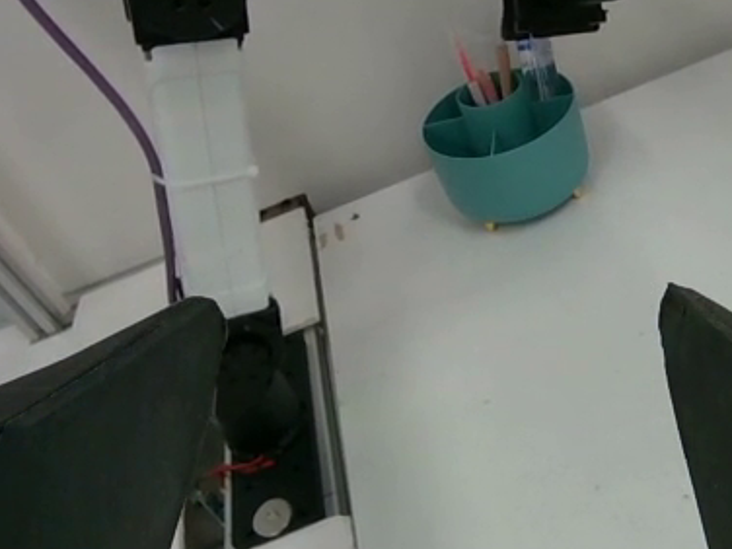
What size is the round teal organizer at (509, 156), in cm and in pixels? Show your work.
True span ≈ 13.6 cm
Edges: (434, 167), (582, 133)
Apparent span = √((582 - 434)² + (167 - 133)²) = 152 px
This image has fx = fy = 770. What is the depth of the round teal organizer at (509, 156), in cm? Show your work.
Distance = focal length × true span / apparent span = 770 × 13.6 / 152 = 68.9 cm
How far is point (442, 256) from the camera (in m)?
0.727
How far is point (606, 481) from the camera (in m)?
0.504
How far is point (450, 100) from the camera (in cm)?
75.0
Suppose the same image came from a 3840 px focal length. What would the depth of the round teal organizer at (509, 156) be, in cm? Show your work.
Distance = focal length × true span / apparent span = 3840 × 13.6 / 152 = 343.6 cm
